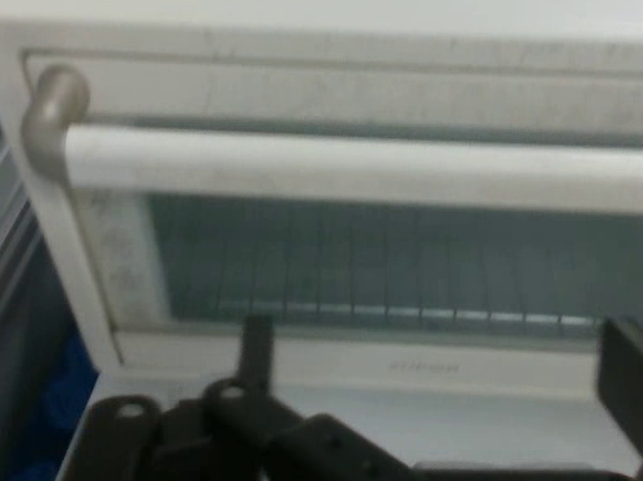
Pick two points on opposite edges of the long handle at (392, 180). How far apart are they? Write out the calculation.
Real span ≈ 2.4 cm
Endpoints: (391, 202), (394, 142)
Span in the image = sqrt((394 - 391)^2 + (202 - 142)^2) = 60 px
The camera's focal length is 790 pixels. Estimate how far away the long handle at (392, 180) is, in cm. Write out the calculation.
Depth = focal length * real span / span in the image = 790 * 2.4 / 60 = 31.6 cm
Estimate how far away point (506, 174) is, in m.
0.309
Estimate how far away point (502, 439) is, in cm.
49.3
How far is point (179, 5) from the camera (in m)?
0.313
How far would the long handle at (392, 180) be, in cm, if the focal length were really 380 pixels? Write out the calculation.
Depth = focal length * real span / span in the image = 380 * 2.4 / 60 = 15.2 cm
